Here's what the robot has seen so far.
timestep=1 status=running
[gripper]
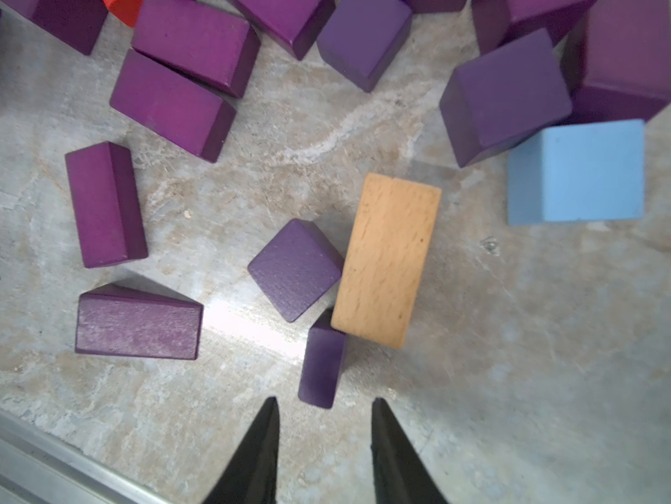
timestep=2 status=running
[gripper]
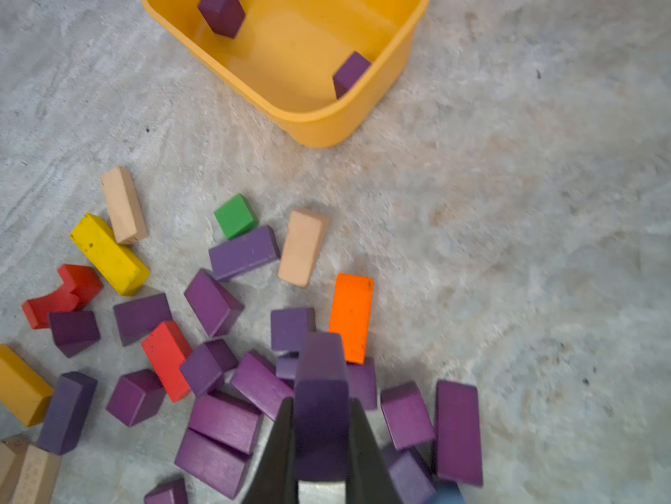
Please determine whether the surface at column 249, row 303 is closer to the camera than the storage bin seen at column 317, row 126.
no
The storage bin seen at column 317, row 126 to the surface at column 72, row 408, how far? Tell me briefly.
I'd say 316 mm.
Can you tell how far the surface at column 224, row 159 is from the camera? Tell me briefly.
285 mm, roughly.
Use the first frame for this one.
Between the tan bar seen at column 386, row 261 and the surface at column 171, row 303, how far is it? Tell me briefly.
Around 134 mm, point to point.
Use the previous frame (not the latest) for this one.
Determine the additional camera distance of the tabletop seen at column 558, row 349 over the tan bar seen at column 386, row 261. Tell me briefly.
Just about 21 mm.
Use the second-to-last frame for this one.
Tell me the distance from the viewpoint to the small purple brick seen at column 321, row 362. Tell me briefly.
I'd say 132 mm.
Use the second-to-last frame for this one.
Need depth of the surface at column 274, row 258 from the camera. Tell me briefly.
Around 138 mm.
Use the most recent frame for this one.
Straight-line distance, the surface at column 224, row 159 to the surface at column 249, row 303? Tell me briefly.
Around 139 mm, point to point.
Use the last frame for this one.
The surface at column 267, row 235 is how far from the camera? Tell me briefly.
243 mm or so.
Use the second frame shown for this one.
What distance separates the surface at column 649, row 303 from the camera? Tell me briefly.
About 213 mm.
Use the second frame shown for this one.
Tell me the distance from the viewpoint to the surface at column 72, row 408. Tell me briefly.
Close to 252 mm.
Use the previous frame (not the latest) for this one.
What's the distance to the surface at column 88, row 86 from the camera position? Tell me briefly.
Its depth is about 185 mm.
